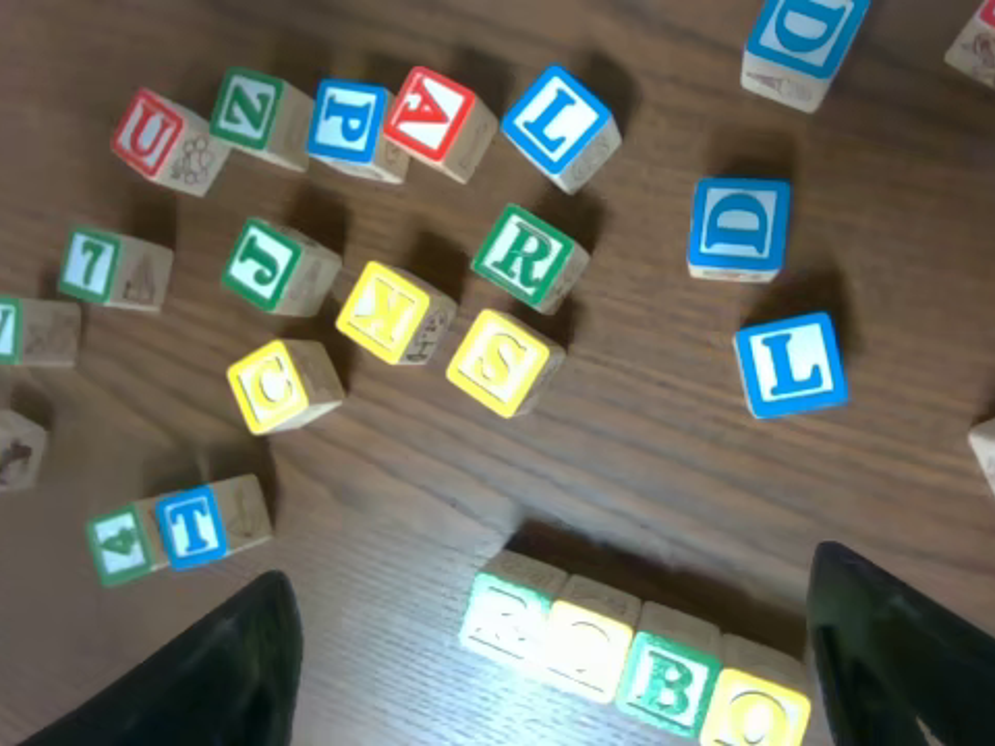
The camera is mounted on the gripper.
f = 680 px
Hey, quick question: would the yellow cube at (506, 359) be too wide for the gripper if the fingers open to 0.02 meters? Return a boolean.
True
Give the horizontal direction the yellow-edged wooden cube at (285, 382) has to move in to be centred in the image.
right
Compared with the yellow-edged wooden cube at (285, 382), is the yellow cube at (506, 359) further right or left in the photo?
right
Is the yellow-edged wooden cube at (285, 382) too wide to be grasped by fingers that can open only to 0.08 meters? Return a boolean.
False
